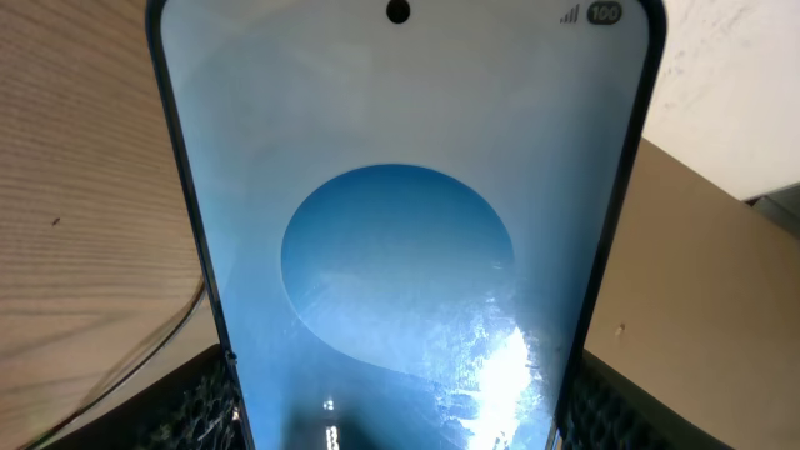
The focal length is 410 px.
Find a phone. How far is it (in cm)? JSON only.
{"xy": [406, 133], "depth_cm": 6.6}
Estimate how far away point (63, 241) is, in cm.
19.6
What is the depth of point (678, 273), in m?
0.696
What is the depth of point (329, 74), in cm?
6.3
